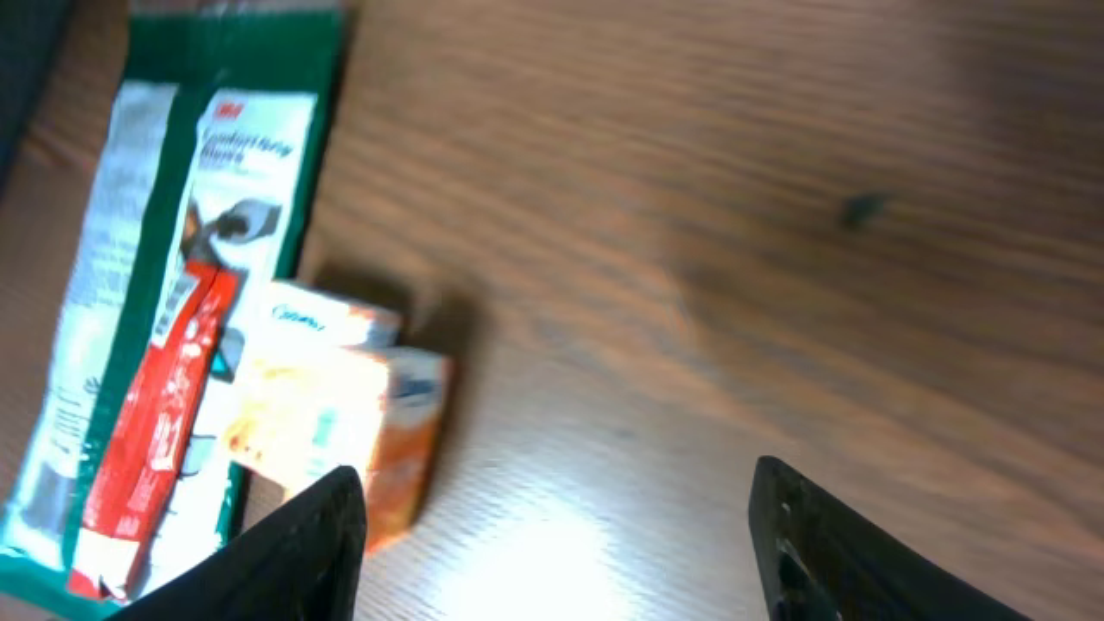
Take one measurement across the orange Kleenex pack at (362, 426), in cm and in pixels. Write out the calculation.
Physical size ≈ 8.2 cm
Opposite edges: (238, 391), (433, 447)
Apparent size = sqrt((433 - 238)^2 + (447 - 391)^2) = 203 px
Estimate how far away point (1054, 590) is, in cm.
16.2
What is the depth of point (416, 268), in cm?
23.6
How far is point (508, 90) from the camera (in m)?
0.232
